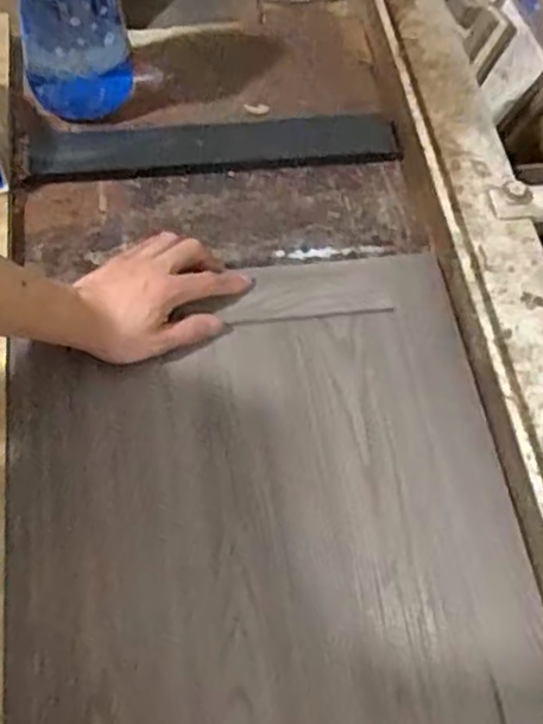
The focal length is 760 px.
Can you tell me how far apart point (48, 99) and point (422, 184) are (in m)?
0.37

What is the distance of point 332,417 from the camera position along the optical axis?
0.63m

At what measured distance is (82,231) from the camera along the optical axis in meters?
0.69

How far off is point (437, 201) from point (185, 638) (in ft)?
1.46

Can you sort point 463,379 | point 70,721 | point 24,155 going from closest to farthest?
point 70,721, point 463,379, point 24,155

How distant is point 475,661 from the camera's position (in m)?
0.54

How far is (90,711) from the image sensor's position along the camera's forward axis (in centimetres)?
51.8

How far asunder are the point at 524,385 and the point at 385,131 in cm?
30.0

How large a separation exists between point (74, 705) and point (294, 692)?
0.15m

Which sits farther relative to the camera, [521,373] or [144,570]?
[521,373]

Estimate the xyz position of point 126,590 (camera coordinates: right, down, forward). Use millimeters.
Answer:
(-107, 168, 554)

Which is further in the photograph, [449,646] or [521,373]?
[521,373]

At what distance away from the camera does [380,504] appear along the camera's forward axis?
1.961ft

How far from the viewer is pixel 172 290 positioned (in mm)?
611

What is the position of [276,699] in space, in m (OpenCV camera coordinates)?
(0.003, 0.234, 0.530)

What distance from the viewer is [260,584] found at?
22.21 inches

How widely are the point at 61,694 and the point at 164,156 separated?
485 mm

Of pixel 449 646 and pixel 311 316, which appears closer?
pixel 449 646

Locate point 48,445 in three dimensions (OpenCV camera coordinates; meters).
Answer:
(-0.177, 0.066, 0.588)

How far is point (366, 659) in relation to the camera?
1.787 feet

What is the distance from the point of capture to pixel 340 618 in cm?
55.6

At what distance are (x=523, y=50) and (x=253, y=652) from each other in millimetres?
994

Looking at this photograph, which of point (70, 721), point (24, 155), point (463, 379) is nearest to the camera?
point (70, 721)
